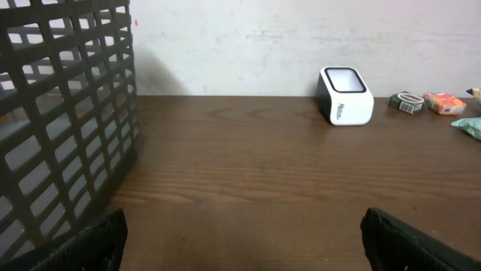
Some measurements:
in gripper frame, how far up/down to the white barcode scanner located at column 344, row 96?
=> 2.7 in down
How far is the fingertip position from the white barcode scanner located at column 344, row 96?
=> 17.3 in
